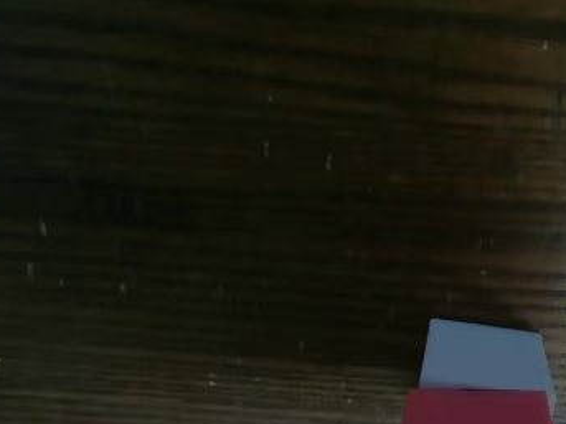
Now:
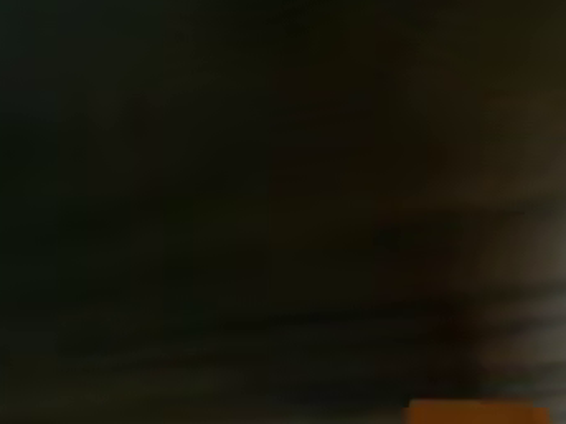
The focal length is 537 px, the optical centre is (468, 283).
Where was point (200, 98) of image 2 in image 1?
out of view
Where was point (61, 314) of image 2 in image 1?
out of view
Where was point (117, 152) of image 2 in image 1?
out of view
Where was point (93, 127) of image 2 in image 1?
out of view
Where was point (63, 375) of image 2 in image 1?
out of view
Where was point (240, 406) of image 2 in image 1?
out of view
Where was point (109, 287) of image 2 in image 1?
out of view
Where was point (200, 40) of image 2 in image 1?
out of view
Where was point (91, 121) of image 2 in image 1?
out of view
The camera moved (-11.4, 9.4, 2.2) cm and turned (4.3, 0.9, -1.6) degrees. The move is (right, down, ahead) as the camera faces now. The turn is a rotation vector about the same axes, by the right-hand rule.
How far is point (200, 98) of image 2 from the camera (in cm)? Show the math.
Same point in image 1: out of view, so can't triangulate
Depth ≈ 11.0 cm
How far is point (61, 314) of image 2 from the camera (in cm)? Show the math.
Same point in image 1: out of view, so can't triangulate
Depth ≈ 12.3 cm
